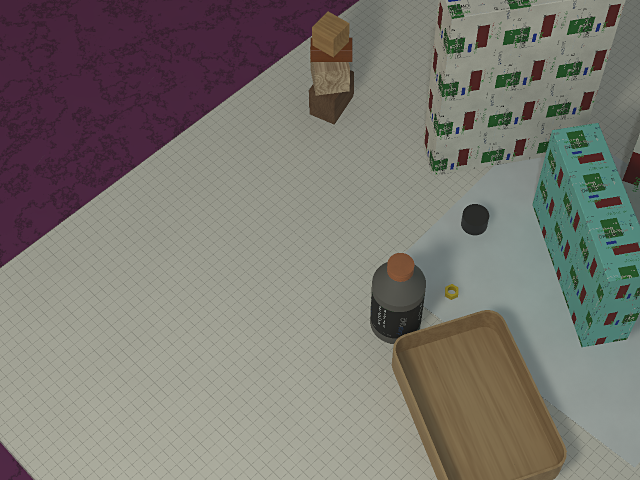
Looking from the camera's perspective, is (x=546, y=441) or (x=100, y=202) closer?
(x=546, y=441)

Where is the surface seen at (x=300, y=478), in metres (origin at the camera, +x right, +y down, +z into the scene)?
(-0.022, 0.268, 1.253)

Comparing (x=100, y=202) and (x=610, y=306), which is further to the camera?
(x=100, y=202)

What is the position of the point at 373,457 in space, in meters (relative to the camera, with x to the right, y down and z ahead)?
(0.061, 0.246, 1.266)

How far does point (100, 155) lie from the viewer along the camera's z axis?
7.486ft

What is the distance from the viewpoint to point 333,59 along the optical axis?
1.45 metres

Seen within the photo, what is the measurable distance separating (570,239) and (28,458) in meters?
0.67

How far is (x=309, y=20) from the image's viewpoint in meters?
2.47

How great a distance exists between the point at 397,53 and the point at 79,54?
3.484 feet

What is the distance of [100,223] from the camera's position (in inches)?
56.65

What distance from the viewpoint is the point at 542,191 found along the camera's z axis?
54.70 inches

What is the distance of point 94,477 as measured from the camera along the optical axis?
1257 millimetres

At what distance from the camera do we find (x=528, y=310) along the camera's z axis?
1.36 meters

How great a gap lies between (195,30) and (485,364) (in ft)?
4.51

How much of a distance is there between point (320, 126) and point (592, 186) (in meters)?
0.41

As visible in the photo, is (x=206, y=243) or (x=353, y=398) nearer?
(x=353, y=398)

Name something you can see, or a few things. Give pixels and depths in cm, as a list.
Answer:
- block (330, 34): 140.1 cm
- tray (476, 402): 129.6 cm

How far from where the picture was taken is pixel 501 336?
133.2 cm
